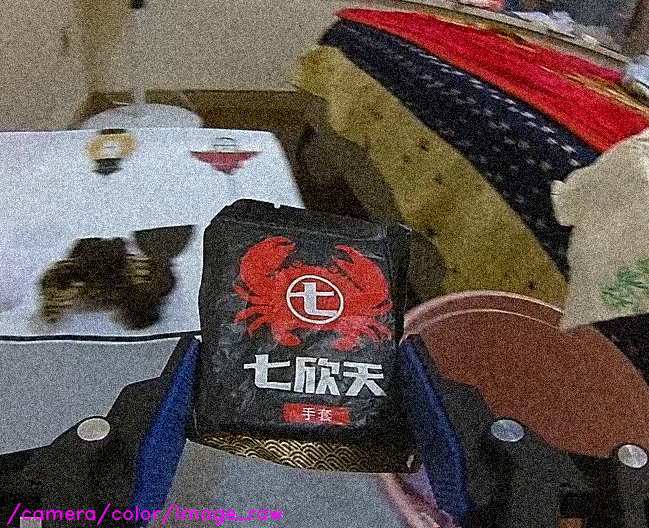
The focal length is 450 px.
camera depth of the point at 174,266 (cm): 33.2
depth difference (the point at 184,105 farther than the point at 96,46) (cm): 21.8
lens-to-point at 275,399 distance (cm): 10.5
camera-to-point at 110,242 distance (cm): 27.3
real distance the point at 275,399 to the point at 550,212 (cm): 37.3
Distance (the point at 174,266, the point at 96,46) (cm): 131.9
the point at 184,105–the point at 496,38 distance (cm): 105.3
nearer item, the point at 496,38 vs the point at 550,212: point at 550,212
